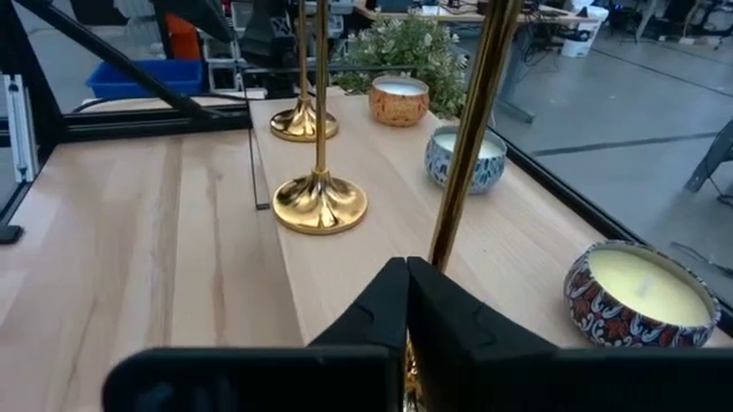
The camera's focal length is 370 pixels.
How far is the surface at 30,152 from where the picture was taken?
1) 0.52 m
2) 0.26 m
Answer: 1
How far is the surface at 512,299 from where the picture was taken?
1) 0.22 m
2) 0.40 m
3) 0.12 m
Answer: 1
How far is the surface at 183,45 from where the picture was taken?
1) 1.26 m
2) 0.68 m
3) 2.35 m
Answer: 3
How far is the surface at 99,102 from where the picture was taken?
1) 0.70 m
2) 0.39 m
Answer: 1
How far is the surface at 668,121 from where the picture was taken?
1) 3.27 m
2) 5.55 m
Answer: 1
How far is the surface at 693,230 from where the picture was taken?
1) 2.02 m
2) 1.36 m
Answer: 1
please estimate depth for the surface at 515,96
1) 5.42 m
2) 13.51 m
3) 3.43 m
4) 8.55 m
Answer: 3
